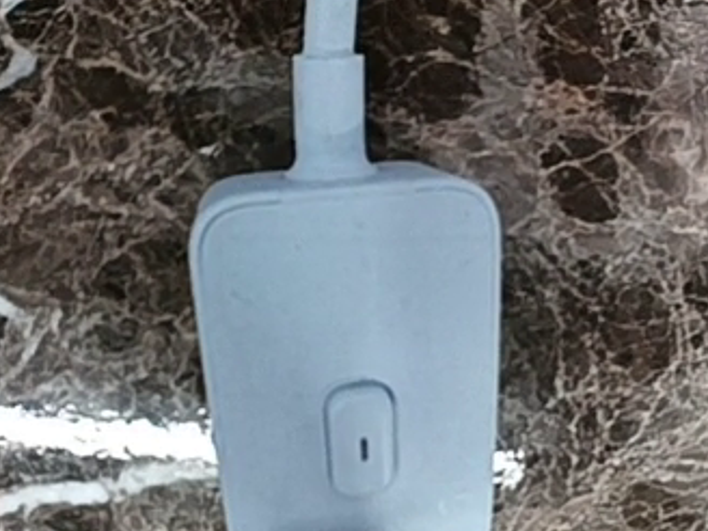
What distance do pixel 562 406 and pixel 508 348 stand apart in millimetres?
20

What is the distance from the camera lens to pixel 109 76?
0.113 metres

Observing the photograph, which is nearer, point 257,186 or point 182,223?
point 257,186

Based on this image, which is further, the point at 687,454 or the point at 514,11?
the point at 687,454

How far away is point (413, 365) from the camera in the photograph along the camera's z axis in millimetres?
106

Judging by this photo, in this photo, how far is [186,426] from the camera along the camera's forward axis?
0.132 meters

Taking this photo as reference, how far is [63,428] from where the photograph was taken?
5.03 inches

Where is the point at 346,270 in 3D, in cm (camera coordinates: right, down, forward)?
(-0.1, 0.1, 10.1)

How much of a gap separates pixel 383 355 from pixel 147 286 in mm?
45

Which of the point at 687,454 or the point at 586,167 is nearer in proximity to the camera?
the point at 586,167

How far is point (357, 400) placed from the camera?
106 millimetres

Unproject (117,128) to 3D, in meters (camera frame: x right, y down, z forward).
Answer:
(-0.038, -0.023, 0.115)

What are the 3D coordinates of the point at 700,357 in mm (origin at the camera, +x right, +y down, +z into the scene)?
(77, 19, 152)

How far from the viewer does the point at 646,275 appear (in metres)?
0.143

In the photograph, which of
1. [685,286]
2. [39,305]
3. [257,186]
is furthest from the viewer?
[685,286]

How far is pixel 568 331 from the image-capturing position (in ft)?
0.469

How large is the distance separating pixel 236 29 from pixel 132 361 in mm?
60

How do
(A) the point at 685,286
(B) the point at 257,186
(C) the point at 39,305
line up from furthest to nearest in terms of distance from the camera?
(A) the point at 685,286
(C) the point at 39,305
(B) the point at 257,186

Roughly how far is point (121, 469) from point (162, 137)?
6.3 cm

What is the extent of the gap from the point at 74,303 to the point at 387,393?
57 millimetres

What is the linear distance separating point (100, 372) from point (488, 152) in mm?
79

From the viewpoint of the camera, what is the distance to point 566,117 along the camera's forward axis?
0.130 meters

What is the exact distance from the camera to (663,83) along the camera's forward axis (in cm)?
13.2
